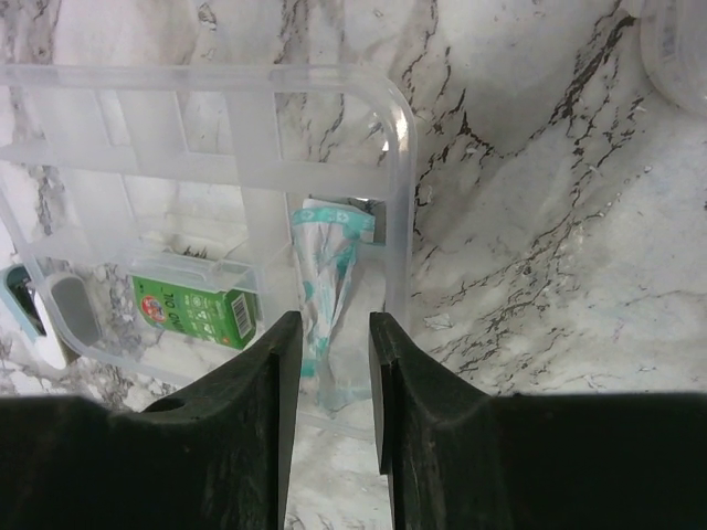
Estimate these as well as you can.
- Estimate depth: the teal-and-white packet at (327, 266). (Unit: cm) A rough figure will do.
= 17
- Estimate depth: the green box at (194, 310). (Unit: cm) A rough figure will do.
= 20
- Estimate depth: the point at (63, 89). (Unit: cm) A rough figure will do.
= 19
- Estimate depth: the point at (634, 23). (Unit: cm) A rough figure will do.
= 11
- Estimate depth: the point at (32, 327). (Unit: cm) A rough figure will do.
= 26
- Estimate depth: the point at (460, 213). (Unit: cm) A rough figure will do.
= 15
